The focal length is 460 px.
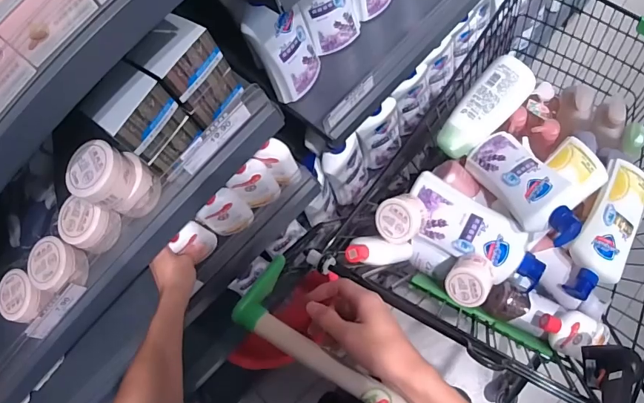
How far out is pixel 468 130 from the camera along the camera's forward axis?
72.5 centimetres

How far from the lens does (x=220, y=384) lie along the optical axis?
3.939 feet

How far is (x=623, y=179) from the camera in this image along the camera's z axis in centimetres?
62.4

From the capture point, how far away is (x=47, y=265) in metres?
0.462

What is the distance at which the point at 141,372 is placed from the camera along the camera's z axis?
42.8cm

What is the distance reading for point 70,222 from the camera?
1.557 feet

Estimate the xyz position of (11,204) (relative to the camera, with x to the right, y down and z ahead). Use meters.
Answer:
(-0.393, 0.005, 0.483)

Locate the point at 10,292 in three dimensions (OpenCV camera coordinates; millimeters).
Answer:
(-382, 115, 459)

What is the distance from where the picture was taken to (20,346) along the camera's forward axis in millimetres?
453

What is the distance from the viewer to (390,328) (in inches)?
15.83

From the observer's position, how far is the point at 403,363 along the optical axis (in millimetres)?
379
